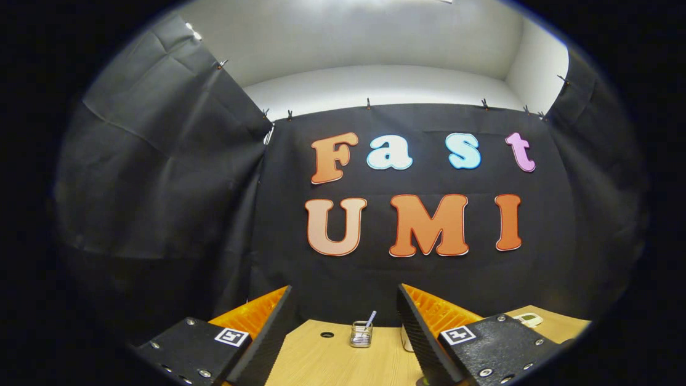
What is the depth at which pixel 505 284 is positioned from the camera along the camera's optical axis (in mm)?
579

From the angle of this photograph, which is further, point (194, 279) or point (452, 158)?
point (452, 158)

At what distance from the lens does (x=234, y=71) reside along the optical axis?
1742 mm

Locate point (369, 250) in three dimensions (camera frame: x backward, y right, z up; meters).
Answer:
(-0.803, 0.111, -0.272)

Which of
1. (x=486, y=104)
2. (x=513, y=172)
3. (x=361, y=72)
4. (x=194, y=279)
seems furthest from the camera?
(x=361, y=72)

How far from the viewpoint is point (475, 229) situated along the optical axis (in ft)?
2.366

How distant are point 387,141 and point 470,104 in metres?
0.756

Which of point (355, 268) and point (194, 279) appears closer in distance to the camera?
point (194, 279)

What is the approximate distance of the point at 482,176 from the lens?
2.667 feet

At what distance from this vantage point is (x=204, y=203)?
660 millimetres

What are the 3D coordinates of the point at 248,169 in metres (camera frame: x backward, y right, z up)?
(-1.002, -0.510, 0.151)

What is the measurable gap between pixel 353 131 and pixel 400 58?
160.6cm

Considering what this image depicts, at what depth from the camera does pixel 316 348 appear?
18.43 inches

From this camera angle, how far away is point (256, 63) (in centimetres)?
170.3

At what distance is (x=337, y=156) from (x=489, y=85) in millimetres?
2033

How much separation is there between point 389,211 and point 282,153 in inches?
28.81

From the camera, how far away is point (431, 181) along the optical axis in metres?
0.865

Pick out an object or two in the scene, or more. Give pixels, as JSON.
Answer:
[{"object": "counter", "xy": [329, 375]}]
